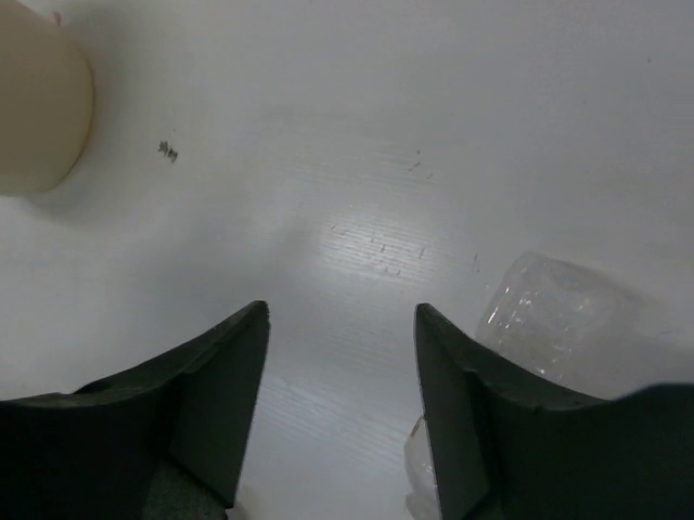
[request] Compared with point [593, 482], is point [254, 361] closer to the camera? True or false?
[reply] false
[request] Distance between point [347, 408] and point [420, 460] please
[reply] 0.066 m
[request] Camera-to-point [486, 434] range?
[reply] 0.067 m
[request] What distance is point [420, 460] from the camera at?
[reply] 0.311 m
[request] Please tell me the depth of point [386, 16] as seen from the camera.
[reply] 0.345 m
